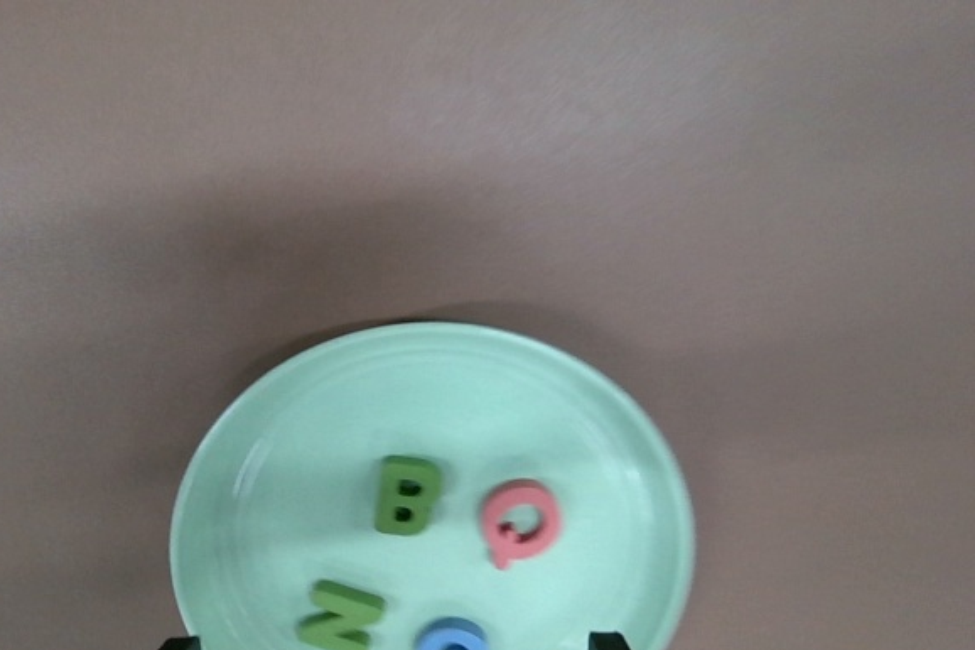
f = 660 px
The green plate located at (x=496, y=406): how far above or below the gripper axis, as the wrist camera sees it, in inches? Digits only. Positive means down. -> -2.0
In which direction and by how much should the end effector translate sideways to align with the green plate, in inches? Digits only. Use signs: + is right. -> 1.3
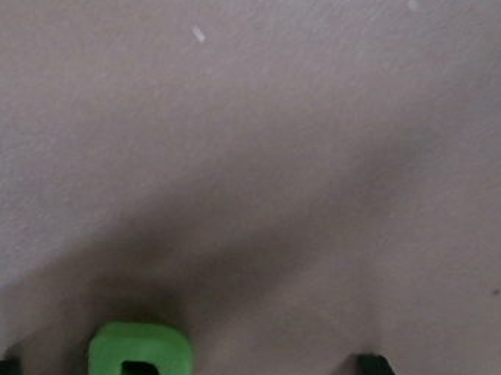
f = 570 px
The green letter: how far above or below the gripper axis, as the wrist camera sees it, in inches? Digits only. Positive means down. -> -0.4
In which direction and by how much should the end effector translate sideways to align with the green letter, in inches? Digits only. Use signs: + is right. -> -0.5
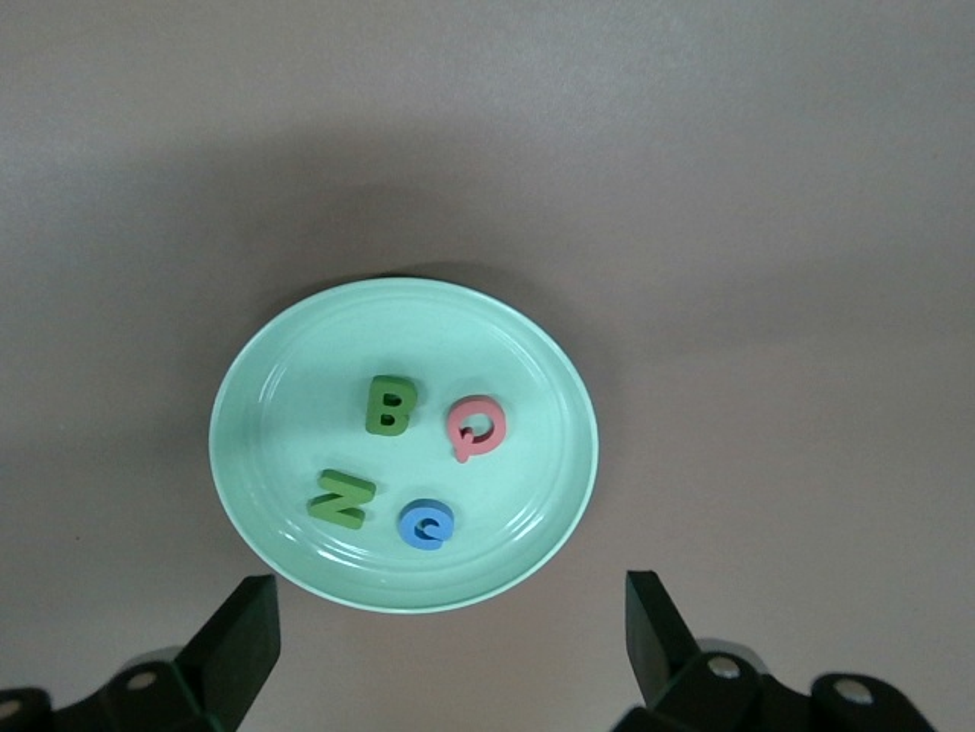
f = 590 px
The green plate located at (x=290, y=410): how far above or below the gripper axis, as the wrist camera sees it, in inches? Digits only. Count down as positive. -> -0.8
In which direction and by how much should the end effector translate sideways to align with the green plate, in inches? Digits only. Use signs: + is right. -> -3.7
